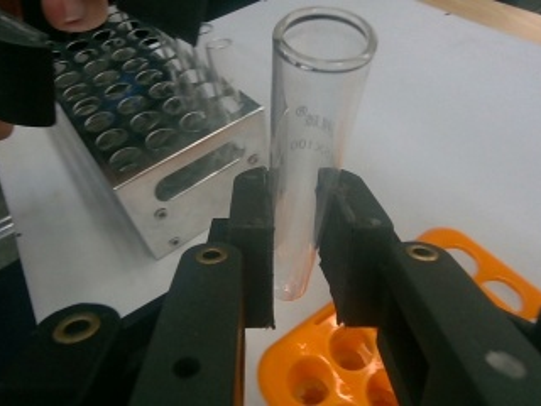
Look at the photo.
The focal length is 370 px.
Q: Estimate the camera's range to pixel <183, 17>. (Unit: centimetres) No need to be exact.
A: 15 centimetres
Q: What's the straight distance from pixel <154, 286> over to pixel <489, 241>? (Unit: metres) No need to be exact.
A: 0.22 metres
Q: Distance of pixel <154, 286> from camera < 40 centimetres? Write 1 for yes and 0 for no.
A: 1
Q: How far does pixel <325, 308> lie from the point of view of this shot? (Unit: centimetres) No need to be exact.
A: 17 centimetres
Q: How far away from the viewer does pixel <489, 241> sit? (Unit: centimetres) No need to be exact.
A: 23 centimetres
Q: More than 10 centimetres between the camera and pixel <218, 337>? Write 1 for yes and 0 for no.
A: 0
